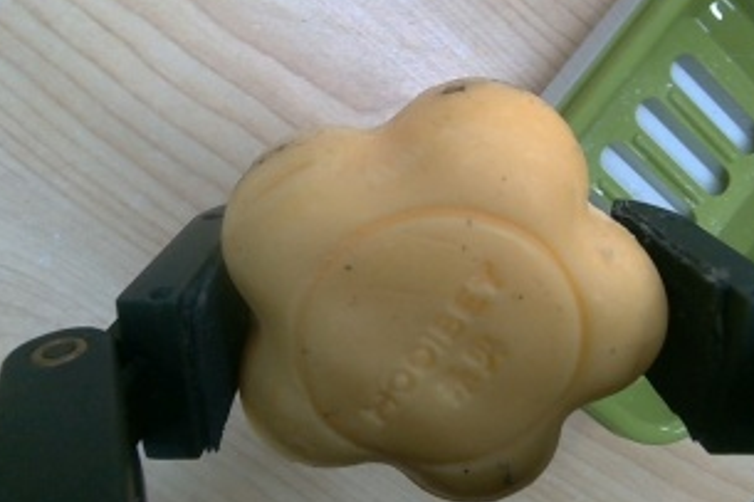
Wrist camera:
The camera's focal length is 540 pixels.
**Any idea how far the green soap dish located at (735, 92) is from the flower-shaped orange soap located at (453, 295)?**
Somewhere around 6.2 in.

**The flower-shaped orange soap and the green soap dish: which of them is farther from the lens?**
It's the green soap dish.

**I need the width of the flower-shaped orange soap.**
2.1 in wide.

